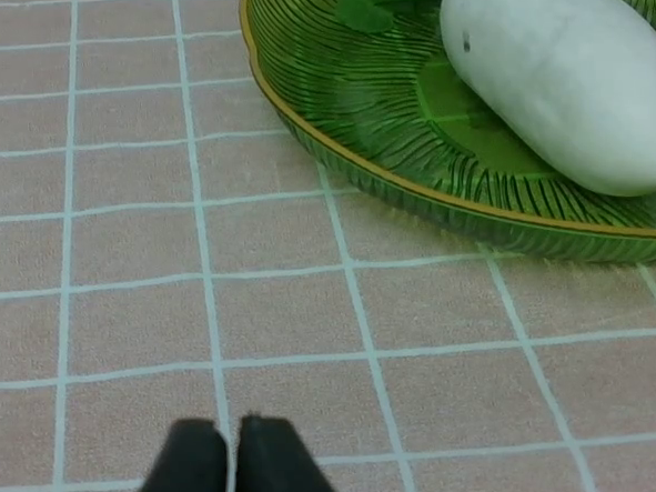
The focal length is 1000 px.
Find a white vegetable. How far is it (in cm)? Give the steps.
Pixel: (565, 70)
Endpoints: (513, 129), (634, 9)
Span in pixels = sqrt((634 - 513)^2 + (129 - 9)^2) = 170 px
True span ≈ 5.9 cm
Depth = focal length * true span / span in pixels = 1000 * 5.9 / 170 = 34.7 cm
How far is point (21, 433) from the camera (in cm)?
29.8
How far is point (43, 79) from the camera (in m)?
0.438
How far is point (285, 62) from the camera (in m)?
0.408
